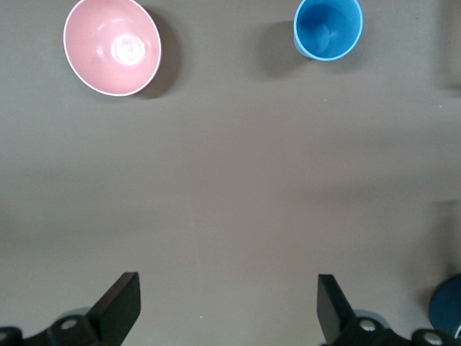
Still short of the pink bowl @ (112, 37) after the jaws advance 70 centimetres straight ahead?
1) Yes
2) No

2) No

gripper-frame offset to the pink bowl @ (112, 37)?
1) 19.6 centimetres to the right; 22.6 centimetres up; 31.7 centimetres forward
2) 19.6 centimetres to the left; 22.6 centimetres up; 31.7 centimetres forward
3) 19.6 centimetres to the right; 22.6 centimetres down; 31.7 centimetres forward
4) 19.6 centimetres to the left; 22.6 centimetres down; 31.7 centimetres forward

2) 19.6 centimetres to the left; 22.6 centimetres up; 31.7 centimetres forward

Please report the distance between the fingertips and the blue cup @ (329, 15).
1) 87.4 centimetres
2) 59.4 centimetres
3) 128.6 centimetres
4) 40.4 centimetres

4) 40.4 centimetres

